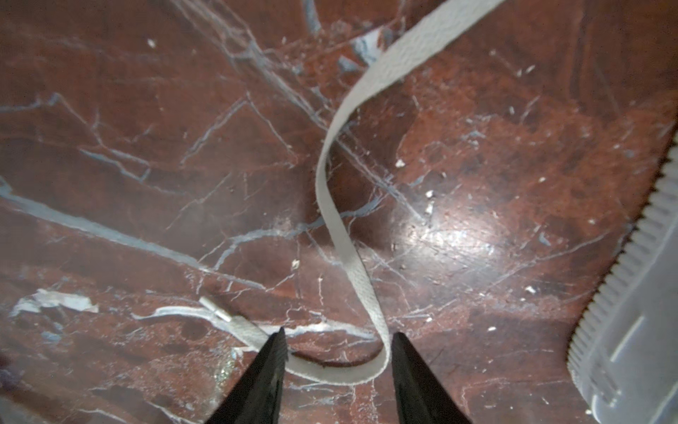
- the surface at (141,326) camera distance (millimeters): 129
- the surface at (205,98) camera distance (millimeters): 76
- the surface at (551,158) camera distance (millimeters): 78
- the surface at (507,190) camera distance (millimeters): 84
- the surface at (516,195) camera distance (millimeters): 85
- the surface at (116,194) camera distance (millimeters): 94
